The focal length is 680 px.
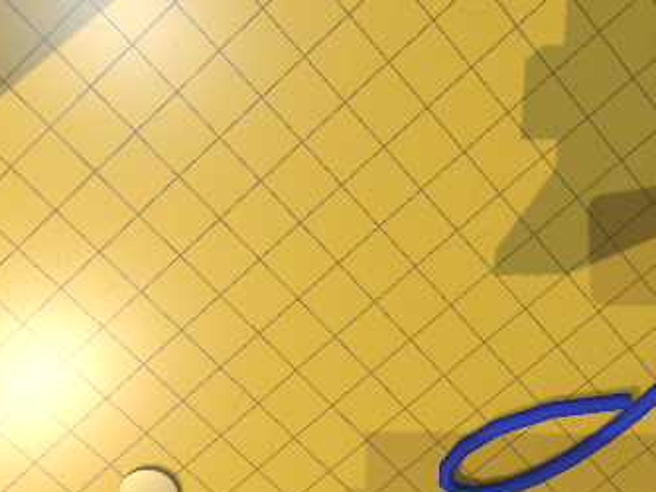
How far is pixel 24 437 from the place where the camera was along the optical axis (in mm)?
212

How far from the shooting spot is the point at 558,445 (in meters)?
0.21

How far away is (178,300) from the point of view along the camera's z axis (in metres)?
0.20

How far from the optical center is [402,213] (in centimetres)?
19.3

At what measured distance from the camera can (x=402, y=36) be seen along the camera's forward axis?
18.4 centimetres

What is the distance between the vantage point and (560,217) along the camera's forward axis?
0.19m

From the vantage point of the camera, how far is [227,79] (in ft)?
0.62
